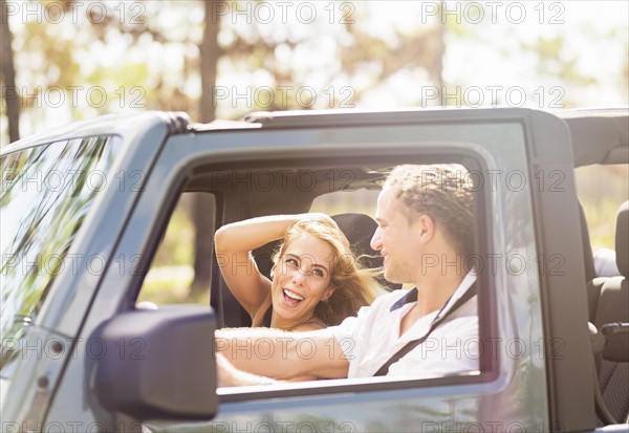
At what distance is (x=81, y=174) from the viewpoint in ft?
13.6

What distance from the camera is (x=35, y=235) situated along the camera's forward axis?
14.2 feet

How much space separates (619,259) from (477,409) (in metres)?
2.12

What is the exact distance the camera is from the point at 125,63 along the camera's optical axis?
35230 mm

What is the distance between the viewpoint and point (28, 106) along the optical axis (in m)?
36.5

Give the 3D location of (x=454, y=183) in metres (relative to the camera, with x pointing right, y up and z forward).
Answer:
(0.35, 0.08, 4.57)

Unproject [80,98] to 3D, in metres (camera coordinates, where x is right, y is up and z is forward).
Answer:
(-5.11, 2.58, 39.45)

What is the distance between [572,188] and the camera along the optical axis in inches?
165

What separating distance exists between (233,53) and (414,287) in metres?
27.8

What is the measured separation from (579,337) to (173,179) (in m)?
1.00

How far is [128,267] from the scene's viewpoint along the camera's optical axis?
3.77 meters

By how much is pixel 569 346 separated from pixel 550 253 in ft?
0.71

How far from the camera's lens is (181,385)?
3349 mm

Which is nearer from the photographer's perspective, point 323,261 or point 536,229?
point 536,229

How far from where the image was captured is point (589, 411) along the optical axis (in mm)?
4135

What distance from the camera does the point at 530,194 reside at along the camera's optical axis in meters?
4.14

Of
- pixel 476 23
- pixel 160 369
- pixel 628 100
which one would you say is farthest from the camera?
pixel 628 100

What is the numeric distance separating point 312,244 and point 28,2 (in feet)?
66.3

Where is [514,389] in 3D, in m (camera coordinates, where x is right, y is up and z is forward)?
(0.45, -0.39, 4.04)

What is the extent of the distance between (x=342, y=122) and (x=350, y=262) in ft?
7.52

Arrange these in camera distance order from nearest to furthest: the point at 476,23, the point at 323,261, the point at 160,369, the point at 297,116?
the point at 160,369, the point at 297,116, the point at 323,261, the point at 476,23

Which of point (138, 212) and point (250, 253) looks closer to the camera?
point (138, 212)

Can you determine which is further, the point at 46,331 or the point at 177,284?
the point at 177,284
